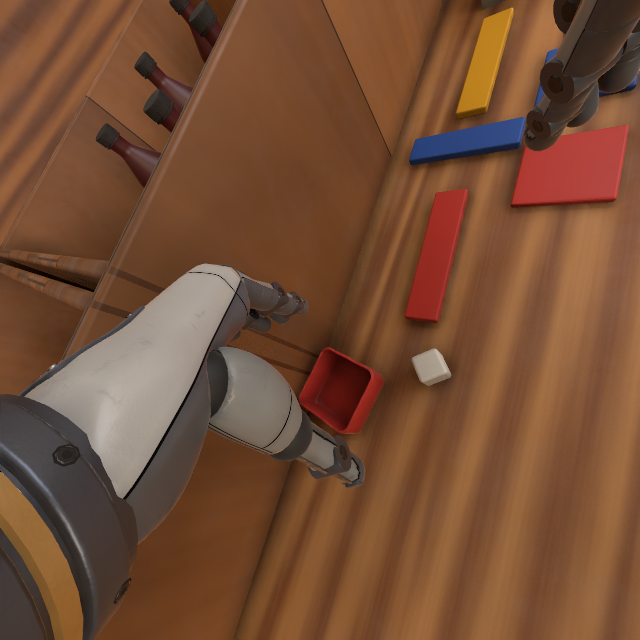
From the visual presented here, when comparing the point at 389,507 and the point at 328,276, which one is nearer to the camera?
the point at 389,507

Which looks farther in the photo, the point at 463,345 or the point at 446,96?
the point at 446,96

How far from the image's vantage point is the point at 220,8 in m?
0.680

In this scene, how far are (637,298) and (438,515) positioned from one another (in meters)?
0.270

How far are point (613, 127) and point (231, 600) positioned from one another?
2.198 feet

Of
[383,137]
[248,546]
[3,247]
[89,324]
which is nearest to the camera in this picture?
[89,324]

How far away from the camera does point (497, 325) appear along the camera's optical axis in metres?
0.315

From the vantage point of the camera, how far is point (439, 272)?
1.169ft

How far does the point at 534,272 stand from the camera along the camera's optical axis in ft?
1.027

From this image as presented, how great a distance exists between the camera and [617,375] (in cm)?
25.4

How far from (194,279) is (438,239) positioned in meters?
0.334

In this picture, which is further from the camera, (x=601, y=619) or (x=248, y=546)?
(x=248, y=546)

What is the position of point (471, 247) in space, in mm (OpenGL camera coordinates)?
(184, 88, -358)

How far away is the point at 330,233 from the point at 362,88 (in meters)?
0.193

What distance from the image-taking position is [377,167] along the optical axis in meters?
0.441

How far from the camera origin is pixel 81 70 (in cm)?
67.7

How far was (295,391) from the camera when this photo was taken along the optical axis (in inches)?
14.67

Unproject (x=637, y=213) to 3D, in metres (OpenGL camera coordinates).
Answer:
(0.304, 0.102, -0.283)

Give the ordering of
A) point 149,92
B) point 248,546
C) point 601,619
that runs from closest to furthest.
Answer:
point 601,619
point 248,546
point 149,92

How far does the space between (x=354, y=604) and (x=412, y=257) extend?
1.303 ft

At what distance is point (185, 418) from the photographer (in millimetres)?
75

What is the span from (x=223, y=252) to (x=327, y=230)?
0.509 feet

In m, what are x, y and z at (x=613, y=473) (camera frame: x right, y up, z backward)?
(0.236, -0.123, -0.237)
